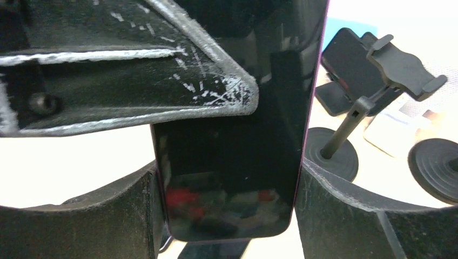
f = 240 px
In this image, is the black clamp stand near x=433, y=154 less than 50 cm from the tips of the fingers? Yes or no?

Yes.

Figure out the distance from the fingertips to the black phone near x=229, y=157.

Around 4.8 cm, I'd say.

